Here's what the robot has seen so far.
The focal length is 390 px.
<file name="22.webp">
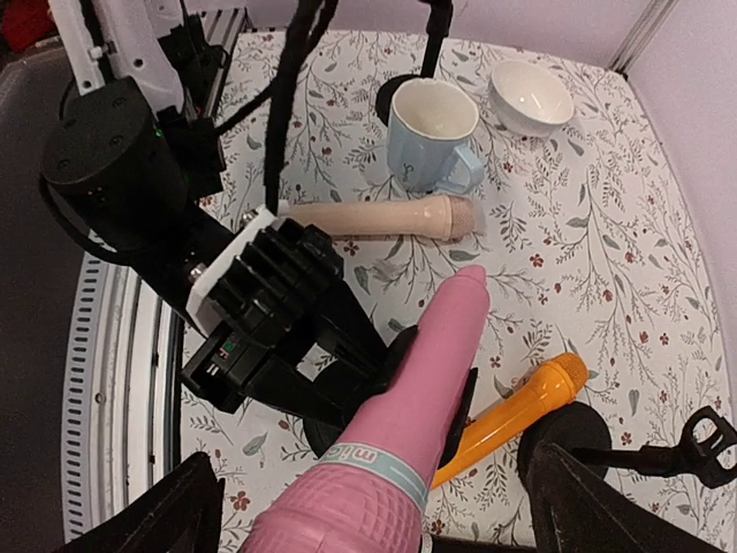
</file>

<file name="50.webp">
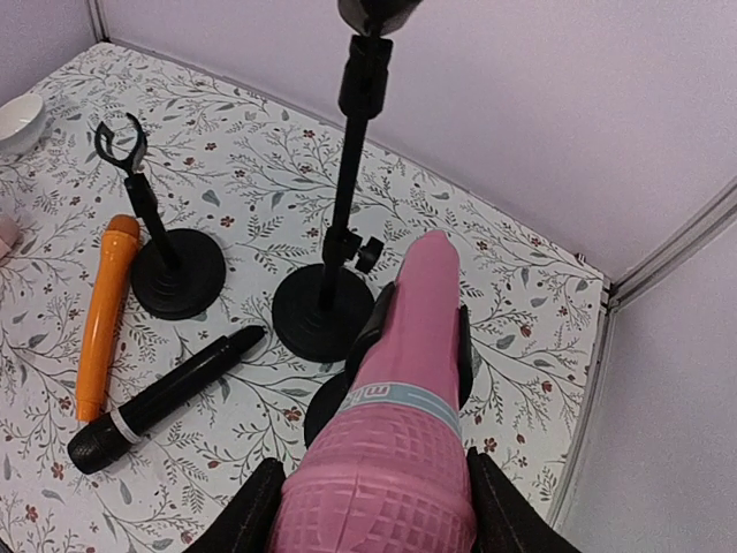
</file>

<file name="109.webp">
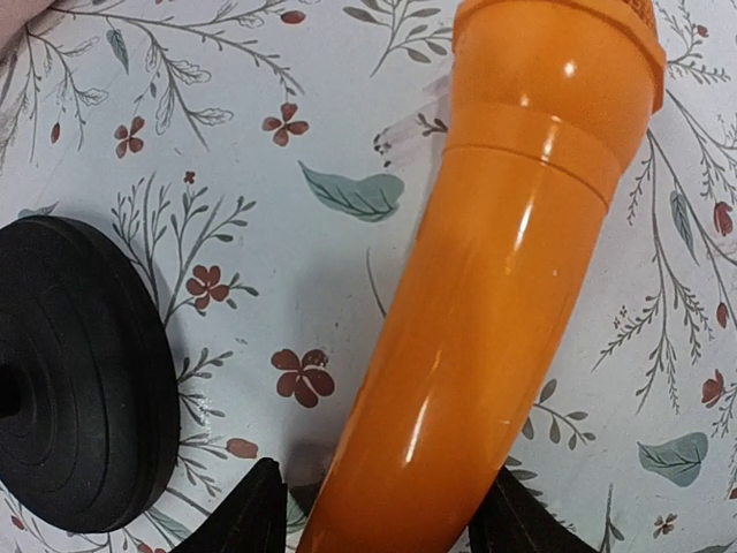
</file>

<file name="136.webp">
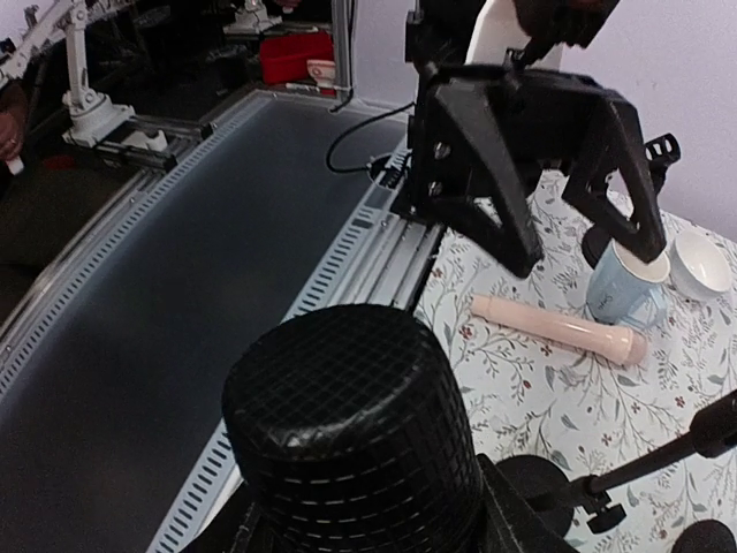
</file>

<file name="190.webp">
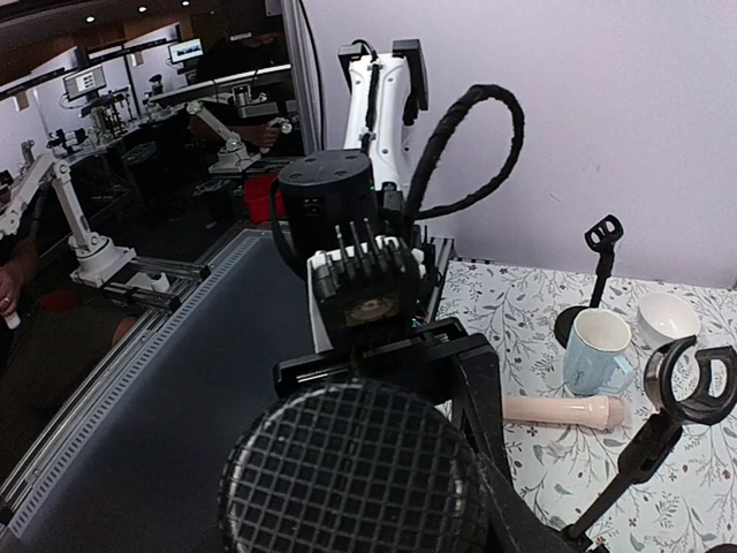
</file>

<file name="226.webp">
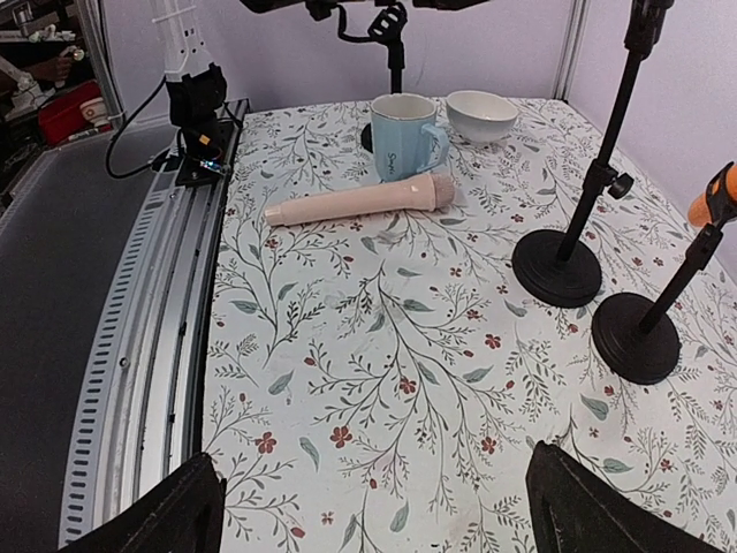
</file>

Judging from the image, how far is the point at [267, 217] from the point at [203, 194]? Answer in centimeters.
14.2 centimetres
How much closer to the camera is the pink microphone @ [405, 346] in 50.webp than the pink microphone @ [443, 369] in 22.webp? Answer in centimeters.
3.2 centimetres
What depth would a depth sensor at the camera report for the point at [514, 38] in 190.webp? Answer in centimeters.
57.5 centimetres
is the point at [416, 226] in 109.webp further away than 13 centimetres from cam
no
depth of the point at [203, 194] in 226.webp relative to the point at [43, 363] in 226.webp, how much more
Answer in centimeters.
19.2 centimetres
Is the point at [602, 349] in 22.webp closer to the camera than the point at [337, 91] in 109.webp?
no
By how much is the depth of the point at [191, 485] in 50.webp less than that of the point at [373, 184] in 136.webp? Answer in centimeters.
31.2 centimetres
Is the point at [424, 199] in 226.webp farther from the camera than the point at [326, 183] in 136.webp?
no
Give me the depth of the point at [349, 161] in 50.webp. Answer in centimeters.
22.8 centimetres
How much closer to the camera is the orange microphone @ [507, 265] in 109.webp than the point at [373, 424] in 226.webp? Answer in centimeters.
24.8 centimetres
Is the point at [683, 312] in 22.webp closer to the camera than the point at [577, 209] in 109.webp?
no
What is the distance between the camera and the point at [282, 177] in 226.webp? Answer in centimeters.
54.6 centimetres
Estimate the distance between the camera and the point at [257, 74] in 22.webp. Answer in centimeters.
48.3 centimetres
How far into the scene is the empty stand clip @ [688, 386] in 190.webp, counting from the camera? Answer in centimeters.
46.3 centimetres
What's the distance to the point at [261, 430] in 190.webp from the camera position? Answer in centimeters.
7.5 centimetres
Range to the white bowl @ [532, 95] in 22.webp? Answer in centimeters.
46.7 centimetres
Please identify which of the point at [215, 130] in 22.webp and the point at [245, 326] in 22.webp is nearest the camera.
the point at [245, 326] in 22.webp
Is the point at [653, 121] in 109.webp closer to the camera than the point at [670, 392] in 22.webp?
yes
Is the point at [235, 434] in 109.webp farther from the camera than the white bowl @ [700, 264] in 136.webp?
no
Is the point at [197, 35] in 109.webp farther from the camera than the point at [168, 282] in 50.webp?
no
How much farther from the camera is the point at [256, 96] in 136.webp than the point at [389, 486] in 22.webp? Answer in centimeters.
73.6 centimetres
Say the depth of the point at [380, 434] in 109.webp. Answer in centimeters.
6.8 centimetres
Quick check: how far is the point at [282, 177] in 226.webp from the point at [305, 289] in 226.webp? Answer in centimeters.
21.6 centimetres
